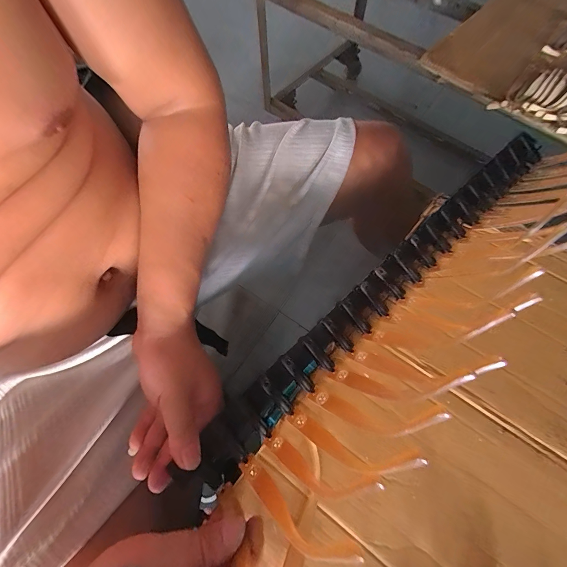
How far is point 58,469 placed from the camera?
0.29 metres

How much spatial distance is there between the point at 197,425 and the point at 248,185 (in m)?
0.29

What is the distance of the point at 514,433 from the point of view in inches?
11.08

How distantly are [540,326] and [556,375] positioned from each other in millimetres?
50

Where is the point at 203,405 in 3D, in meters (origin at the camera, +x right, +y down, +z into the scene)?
(-0.071, 0.109, 0.274)

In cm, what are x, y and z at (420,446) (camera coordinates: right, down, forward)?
(12.4, 14.8, 28.1)

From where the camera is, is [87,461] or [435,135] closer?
[87,461]

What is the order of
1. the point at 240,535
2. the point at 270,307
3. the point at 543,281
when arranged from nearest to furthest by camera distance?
the point at 240,535
the point at 543,281
the point at 270,307

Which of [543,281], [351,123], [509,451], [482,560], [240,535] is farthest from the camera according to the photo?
[351,123]

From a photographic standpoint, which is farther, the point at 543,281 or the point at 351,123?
the point at 351,123

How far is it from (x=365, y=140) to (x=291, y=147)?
0.10m

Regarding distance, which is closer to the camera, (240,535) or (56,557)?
(240,535)

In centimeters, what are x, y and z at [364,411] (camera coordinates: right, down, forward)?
(6.4, 10.1, 24.4)

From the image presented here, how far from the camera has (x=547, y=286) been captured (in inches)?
13.43

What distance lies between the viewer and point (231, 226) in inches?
15.77

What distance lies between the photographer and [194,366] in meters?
0.27

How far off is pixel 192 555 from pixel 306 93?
118.0 cm

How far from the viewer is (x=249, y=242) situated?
1.376ft

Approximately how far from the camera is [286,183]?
0.42m

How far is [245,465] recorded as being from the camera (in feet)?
0.89

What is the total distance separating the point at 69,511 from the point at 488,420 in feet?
1.27

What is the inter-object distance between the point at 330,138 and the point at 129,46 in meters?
0.27

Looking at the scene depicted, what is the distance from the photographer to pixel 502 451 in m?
0.28
